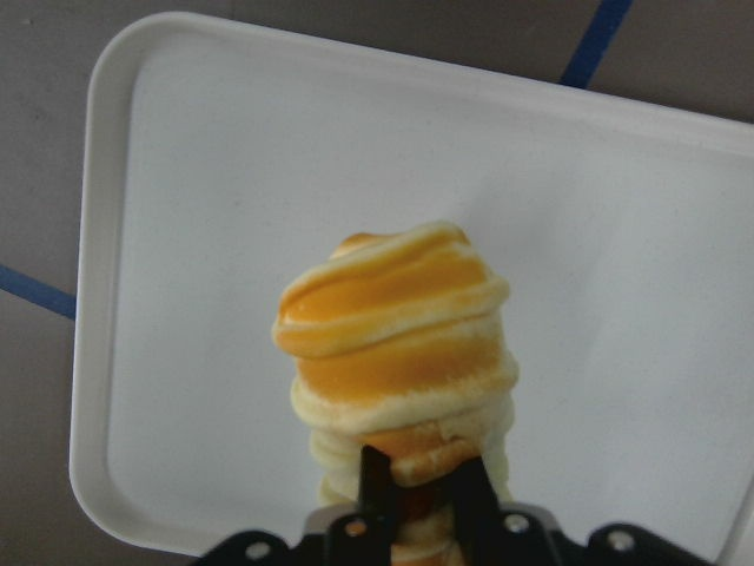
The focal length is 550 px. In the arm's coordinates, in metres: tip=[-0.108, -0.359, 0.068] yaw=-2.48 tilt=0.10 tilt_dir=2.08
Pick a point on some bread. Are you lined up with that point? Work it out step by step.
Bread: at (395, 341)
Spot straight below the gripper: (419, 480)
Error right in the picture ≈ -0.006 m
Error up in the picture ≈ 0.046 m
Picture right, in the arm's axes = (cos(yaw), sin(yaw)) = (cos(-2.48), sin(-2.48)) = (-0.789, -0.614)
Picture up, in the arm's axes = (-sin(yaw), cos(yaw)) = (0.614, -0.789)
Move = error right × picture right + error up × picture up = -0.006 × (-0.789, -0.614) + 0.046 × (0.614, -0.789) = (0.033, -0.033) m
New position = tip + move = (-0.108, -0.359) + (0.033, -0.033) = (-0.075, -0.392) m
Distance to move = √(0.033² + (-0.033)²) = 0.047 m
Lined up (within 0.02 m)? 0.047 ≥ 0.02, so no
